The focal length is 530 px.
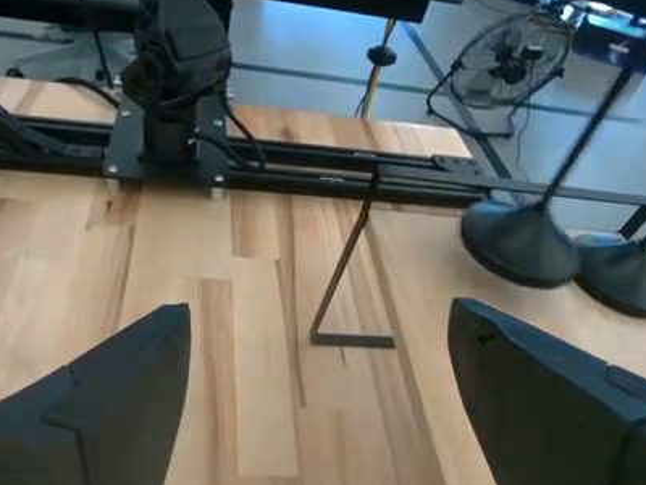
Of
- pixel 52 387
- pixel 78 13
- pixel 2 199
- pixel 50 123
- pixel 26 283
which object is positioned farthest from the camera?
pixel 78 13

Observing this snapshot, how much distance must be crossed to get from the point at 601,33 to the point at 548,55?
4.903 feet

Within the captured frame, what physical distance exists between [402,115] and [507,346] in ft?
8.239

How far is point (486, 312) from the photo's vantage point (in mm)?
99

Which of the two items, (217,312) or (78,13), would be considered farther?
(78,13)

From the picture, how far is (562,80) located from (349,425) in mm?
3463

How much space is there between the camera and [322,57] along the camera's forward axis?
277.4 cm

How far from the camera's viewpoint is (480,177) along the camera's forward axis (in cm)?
64.2

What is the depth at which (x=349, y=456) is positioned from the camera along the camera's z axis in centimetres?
37.7

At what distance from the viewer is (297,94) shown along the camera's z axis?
7.922 feet

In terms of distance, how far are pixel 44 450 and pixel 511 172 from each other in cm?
251.5

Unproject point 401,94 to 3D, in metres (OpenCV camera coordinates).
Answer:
(0.389, -0.747, 2.660)

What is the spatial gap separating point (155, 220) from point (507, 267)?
32.5cm

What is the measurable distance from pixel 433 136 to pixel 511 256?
17.32 inches

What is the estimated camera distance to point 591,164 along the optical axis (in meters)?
2.600

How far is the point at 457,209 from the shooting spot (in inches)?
24.53

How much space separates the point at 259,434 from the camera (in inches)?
14.65

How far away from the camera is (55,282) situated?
41.8 centimetres

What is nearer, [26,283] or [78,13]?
[26,283]

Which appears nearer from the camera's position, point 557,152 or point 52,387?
point 52,387

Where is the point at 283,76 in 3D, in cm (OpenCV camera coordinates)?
(-19.6, -80.6, 251.4)

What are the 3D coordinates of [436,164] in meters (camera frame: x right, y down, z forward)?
(0.137, -0.096, 0.649)

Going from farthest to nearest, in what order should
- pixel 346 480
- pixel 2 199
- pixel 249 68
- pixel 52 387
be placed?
pixel 249 68, pixel 2 199, pixel 346 480, pixel 52 387
